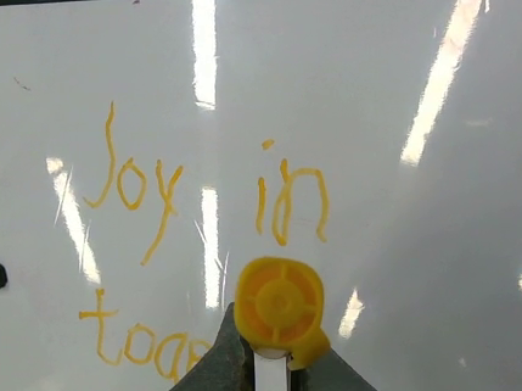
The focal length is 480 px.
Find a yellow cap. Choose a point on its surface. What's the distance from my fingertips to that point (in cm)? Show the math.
Where the fingertips would meet: pixel (274, 317), depth: about 14.9 cm
Yellow cap: pixel (279, 300), depth: about 7.3 cm
Forward = object depth - fingertip depth = 7.3 - 14.9 = -7.6 cm
Right of the fingertips: about 0.2 cm
Down from the fingertips: about -1.2 cm
Total distance = sqrt(forward^2 + right^2 + down^2) = sqrt((-7.6)^2 + 0.2^2 + (-1.2)^2) = 7.7 cm
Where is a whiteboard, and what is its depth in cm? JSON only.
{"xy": [480, 118], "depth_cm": 17.2}
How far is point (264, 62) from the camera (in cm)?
19.6
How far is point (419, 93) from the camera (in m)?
0.18
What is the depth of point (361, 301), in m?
0.20
